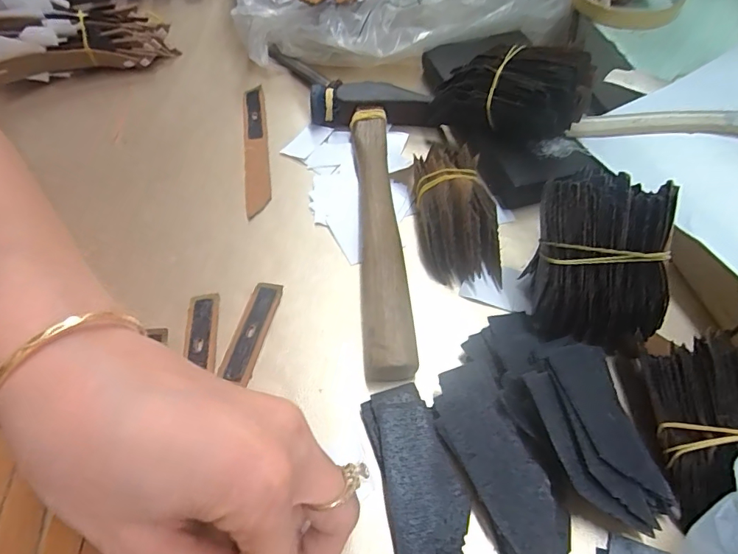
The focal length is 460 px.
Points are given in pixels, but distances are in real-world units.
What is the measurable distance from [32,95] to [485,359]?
394 millimetres

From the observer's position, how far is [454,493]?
7.55 inches

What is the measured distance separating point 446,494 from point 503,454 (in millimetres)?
29

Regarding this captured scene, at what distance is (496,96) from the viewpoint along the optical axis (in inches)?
10.43

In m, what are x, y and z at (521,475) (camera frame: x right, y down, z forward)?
(0.061, 0.079, 0.184)

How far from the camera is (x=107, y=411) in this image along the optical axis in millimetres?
137

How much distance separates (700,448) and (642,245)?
0.08m

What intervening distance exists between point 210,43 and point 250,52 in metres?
0.06

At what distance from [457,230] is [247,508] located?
6.58 inches

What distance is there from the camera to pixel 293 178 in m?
0.30

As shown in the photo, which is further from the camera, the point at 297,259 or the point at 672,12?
the point at 672,12

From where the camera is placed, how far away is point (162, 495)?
13.1cm

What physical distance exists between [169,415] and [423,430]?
0.11 metres

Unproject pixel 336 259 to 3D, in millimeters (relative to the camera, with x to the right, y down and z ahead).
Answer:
(-19, -10, 270)

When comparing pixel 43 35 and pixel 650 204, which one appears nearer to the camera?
pixel 650 204

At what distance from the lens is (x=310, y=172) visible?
0.31 m

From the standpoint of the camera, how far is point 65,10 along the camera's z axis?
354mm

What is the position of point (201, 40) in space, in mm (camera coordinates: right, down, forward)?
(-147, -208, 404)

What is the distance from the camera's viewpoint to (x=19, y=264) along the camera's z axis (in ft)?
0.54

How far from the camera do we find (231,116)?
13.53 inches

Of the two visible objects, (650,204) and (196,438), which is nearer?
(196,438)

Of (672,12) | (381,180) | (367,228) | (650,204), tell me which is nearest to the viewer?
(650,204)

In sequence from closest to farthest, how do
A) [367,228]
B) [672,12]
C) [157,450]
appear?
[157,450] → [367,228] → [672,12]
